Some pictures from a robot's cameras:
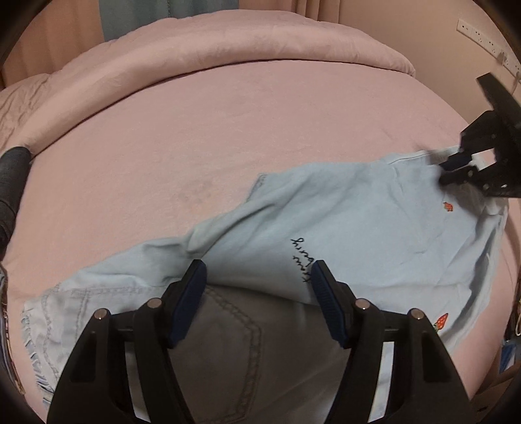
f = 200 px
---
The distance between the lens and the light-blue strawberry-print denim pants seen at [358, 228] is 13.3 centimeters.
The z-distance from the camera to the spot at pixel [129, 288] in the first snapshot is 10.7 centimeters.
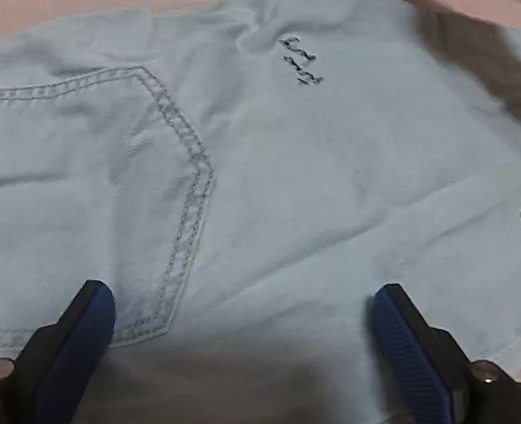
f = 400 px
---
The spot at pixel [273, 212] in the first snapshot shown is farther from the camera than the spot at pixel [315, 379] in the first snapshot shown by 5.2 centimeters.
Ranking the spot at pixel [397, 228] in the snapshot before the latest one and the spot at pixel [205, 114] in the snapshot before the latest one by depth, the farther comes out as the spot at pixel [205, 114] in the snapshot before the latest one.
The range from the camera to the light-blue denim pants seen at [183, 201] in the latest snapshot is 12.7 centimeters.
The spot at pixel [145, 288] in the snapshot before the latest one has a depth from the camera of 11.0 centimeters.
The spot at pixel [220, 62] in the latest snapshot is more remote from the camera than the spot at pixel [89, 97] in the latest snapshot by 2.2 centimeters.
